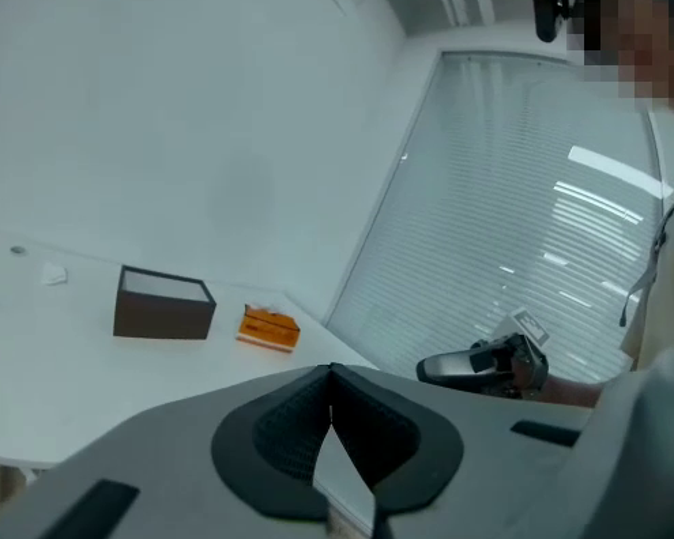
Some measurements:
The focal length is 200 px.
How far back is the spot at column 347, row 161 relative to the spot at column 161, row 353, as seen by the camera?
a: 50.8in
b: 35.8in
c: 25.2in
c
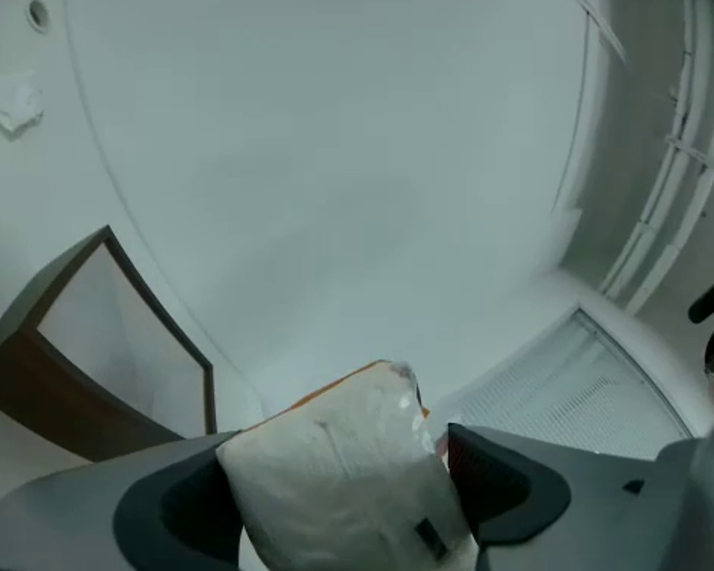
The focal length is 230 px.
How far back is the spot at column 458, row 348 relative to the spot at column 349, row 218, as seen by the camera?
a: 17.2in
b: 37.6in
a
